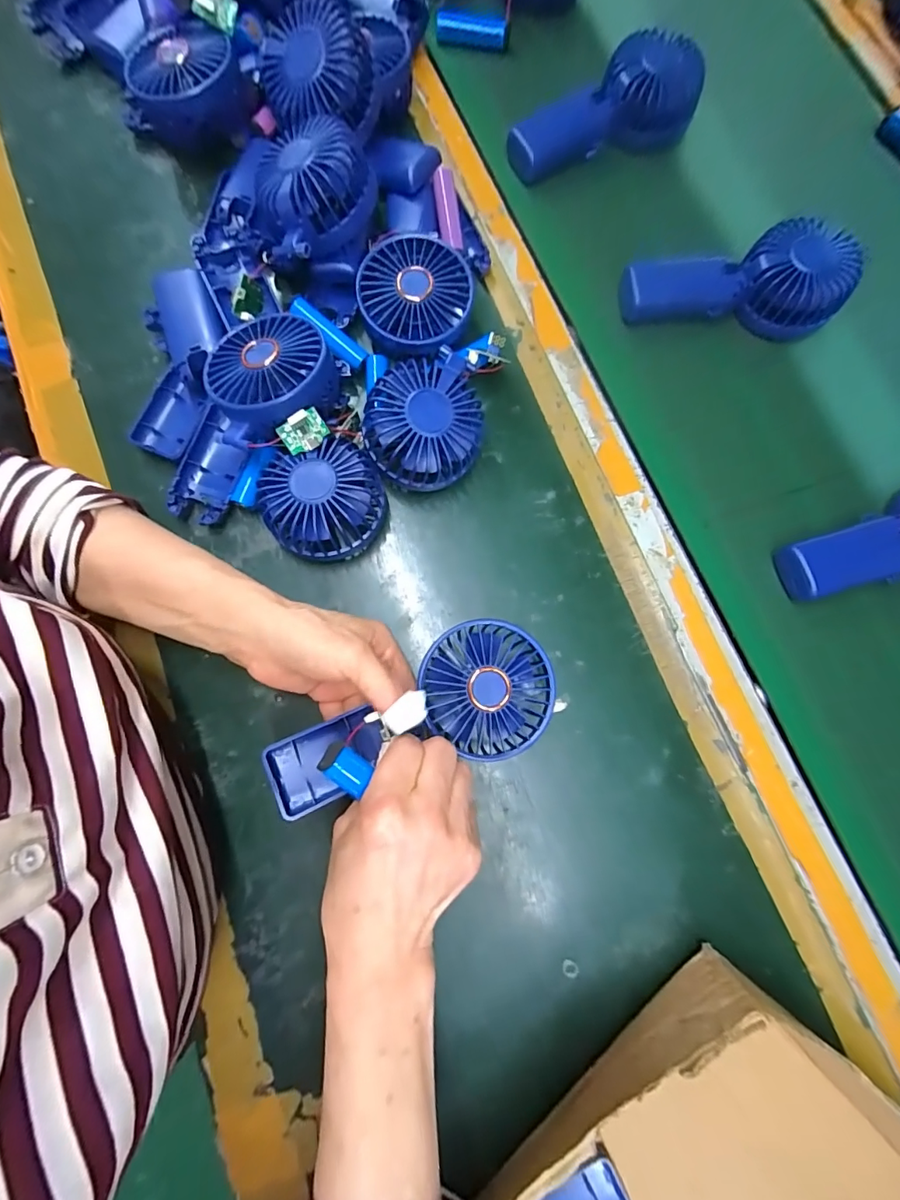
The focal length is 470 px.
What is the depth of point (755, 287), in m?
0.357
